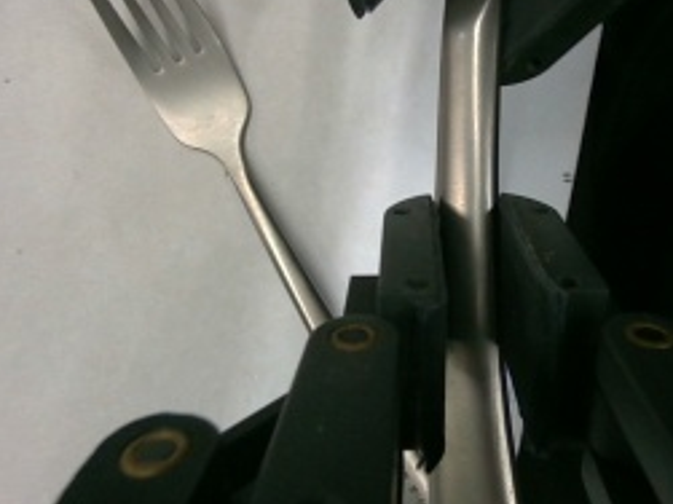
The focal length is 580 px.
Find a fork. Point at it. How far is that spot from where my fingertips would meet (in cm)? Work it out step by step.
Where the fingertips would meet: pixel (467, 242), depth ≈ 11.4 cm
Fork: pixel (183, 65), depth ≈ 15.4 cm
Ahead = object depth − fingertip depth = 15.4 − 11.4 = 4.0 cm
Right of the fingertips ≈ -7.2 cm
Down from the fingertips ≈ -4.4 cm
Straight-line distance = √(ahead² + right² + down²) = √(4.0² + (-7.2)² + (-4.4)²) = 9.3 cm
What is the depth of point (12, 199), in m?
0.150
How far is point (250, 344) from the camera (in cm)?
15.7
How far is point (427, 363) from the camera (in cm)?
7.0
